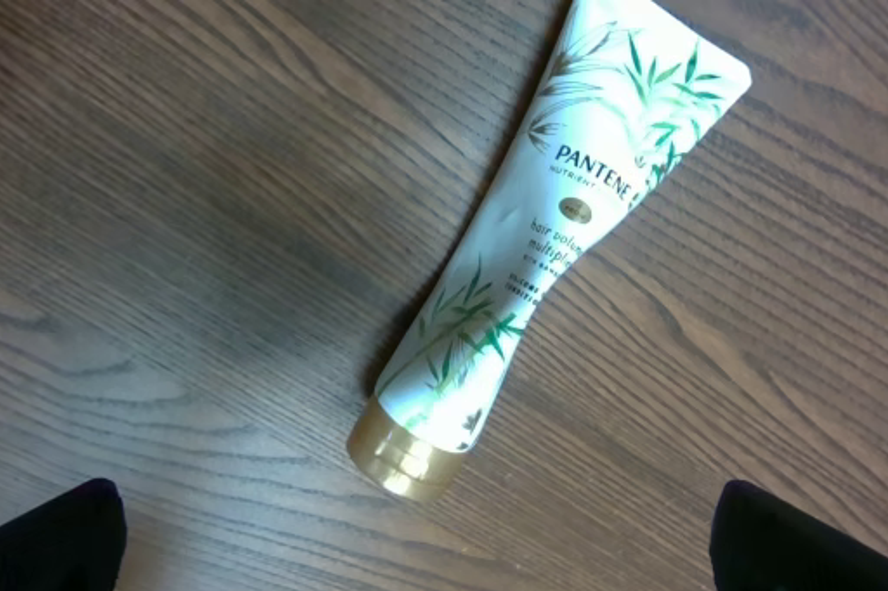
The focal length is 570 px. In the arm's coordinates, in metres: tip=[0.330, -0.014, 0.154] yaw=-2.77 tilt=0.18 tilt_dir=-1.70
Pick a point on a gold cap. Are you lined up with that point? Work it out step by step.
Gold cap: at (415, 468)
Where the gripper would land: (374, 280)
Offset right in the image: about 0.015 m
Offset up in the image: about -0.064 m
Image right, in the arm's axes = (cos(yaw), sin(yaw)) = (cos(-2.77), sin(-2.77)) = (-0.932, -0.363)
Image up, in the arm's axes = (-sin(yaw), cos(yaw)) = (0.363, -0.932)
Move = offset right * image right + offset up * image up = 0.015 * (-0.932, -0.363) + (-0.064) * (0.363, -0.932) = (-0.037, 0.054) m
Target = tip + move = (0.330, -0.014) + (-0.037, 0.054) = (0.293, 0.040) m
Length of the move = sqrt((-0.037)^2 + 0.054^2) = 0.065 m
Lined up (within 0.02 m)? 0.065 >= 0.02, so no
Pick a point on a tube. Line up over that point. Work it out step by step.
Tube: at (639, 87)
Where the gripper would land: (374, 280)
Offset right in the image: about 0.095 m
Offset up in the image: about 0.080 m
Image right, in the arm's axes = (cos(yaw), sin(yaw)) = (cos(-2.77), sin(-2.77)) = (-0.932, -0.363)
Image up, in the arm's axes = (-sin(yaw), cos(yaw)) = (0.363, -0.932)
Move = offset right * image right + offset up * image up = 0.095 * (-0.932, -0.363) + 0.080 * (0.363, -0.932) = (-0.060, -0.109) m
Target = tip + move = (0.330, -0.014) + (-0.060, -0.109) = (0.270, -0.123) m
Length of the move = sqrt((-0.060)^2 + (-0.109)^2) = 0.124 m
Already lined up (within 0.02 m)? 0.124 >= 0.02, so no
